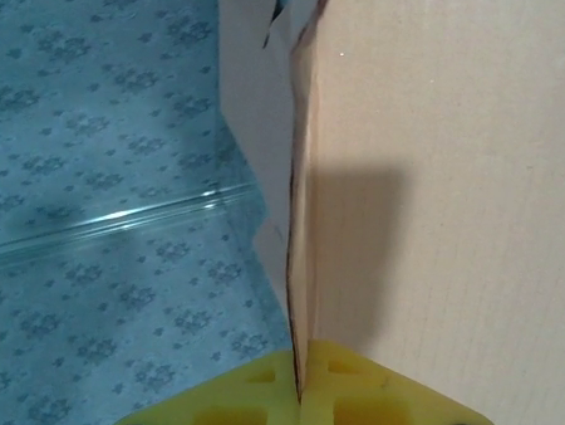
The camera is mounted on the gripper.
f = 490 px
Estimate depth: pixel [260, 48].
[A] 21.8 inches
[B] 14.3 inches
[B] 14.3 inches

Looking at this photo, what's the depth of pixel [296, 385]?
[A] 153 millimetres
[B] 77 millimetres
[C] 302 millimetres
[B] 77 millimetres

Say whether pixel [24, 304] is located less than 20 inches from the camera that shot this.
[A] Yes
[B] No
[B] No

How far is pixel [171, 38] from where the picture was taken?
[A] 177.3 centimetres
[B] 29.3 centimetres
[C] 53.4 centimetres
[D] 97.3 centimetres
[C] 53.4 centimetres

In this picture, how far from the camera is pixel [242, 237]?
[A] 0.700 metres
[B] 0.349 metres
[A] 0.700 metres

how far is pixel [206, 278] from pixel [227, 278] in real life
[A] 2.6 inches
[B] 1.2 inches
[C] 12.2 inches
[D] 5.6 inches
[B] 1.2 inches

